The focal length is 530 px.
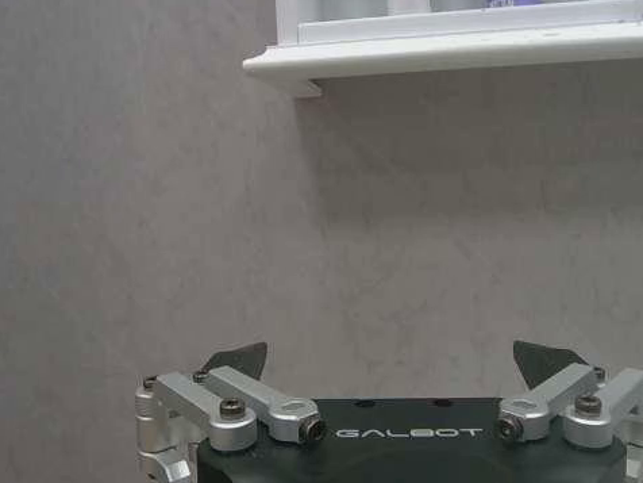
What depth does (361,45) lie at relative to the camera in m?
0.390

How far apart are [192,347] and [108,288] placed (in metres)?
0.114

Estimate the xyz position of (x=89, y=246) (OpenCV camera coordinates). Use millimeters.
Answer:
(-253, 6, 605)

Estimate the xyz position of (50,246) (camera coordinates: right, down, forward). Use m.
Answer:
(-0.301, 0.006, 0.617)

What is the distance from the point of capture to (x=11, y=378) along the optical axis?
651 mm

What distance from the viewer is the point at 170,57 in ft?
1.833

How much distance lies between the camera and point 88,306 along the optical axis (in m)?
0.613

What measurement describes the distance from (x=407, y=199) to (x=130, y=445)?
428 millimetres

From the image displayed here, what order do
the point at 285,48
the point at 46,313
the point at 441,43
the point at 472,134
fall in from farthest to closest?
the point at 46,313
the point at 472,134
the point at 285,48
the point at 441,43

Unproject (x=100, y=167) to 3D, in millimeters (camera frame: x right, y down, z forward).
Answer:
(-237, -81, 591)

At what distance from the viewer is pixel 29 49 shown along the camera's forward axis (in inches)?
23.52

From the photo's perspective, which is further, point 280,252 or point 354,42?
point 280,252

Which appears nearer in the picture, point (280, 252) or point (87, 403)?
point (280, 252)

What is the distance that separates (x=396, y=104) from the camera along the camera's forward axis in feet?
1.652

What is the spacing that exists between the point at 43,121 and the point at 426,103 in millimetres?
416

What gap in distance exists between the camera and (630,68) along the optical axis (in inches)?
17.73

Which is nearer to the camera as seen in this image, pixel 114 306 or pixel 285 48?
pixel 285 48

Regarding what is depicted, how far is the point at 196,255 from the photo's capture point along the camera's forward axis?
0.574 meters

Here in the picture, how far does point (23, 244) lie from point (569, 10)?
60.0 cm

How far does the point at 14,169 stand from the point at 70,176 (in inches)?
2.82

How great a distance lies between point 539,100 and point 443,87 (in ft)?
0.291

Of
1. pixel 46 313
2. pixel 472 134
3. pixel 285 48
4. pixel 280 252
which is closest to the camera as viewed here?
pixel 285 48

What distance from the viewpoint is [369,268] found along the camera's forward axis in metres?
0.529
